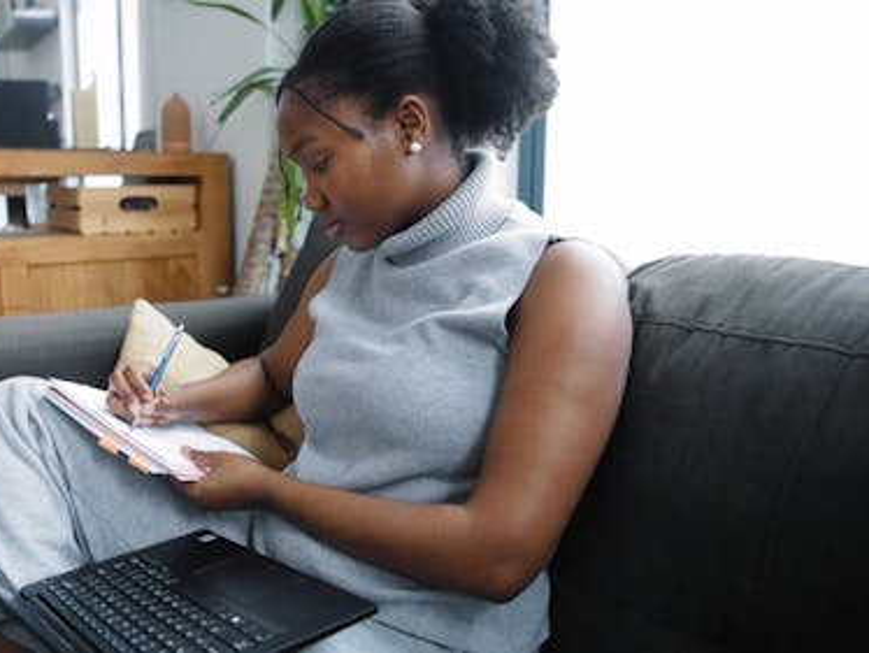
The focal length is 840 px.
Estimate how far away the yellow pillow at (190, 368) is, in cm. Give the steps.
Edge pixels: (125, 331), (300, 442)
True size ≈ 33.3 cm
Size in the image = √((300 − 125)² + (442 − 331)²) = 207 px
Distance = focal length × true size / size in the image = 840 × 33.3 / 207 = 135.1 cm
